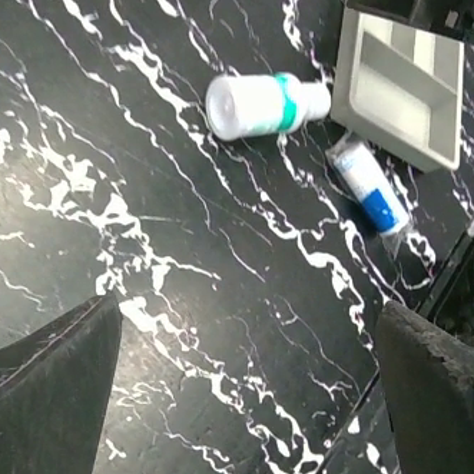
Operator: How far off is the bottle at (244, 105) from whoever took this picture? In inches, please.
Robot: 15.7
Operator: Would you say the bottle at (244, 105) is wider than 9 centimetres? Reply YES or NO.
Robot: NO
